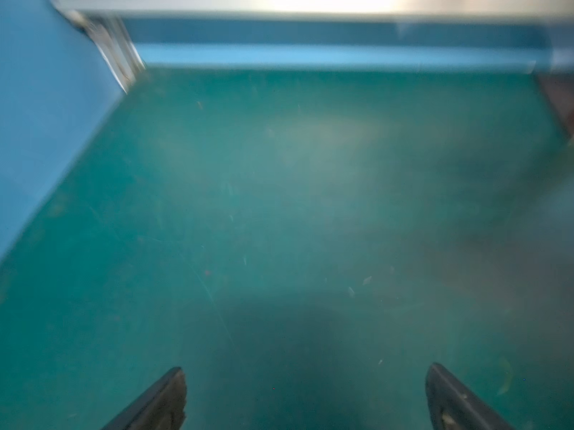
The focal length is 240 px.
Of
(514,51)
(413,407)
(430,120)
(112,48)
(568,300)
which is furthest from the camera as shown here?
(112,48)

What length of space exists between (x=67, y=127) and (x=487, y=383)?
1.529 ft

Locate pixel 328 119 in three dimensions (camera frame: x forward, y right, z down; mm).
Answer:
(276, 48, -100)

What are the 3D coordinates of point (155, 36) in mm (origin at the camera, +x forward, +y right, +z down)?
(362, -178, -229)

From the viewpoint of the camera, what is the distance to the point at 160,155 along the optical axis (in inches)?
10.40

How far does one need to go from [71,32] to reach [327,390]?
476mm

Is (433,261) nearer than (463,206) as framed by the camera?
Yes

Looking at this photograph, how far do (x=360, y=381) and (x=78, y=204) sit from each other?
27.5 cm

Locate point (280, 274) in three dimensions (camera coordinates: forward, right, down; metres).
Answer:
(0.178, -0.004, 0.042)

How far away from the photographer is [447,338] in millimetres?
144

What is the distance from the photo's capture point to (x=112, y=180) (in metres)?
0.251

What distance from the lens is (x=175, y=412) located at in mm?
85

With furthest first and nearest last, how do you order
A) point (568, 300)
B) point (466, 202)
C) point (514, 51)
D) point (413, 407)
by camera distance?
point (514, 51)
point (466, 202)
point (568, 300)
point (413, 407)

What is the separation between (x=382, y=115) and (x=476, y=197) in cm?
12.9

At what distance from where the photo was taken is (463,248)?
0.580ft

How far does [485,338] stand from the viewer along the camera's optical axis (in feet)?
0.465

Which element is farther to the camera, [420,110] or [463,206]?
[420,110]

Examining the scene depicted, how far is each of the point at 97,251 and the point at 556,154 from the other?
430 mm

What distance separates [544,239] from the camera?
176 mm

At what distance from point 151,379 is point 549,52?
1.833 feet

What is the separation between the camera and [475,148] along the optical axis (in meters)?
0.234

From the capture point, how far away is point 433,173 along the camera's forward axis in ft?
0.723

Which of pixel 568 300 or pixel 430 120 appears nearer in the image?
pixel 568 300
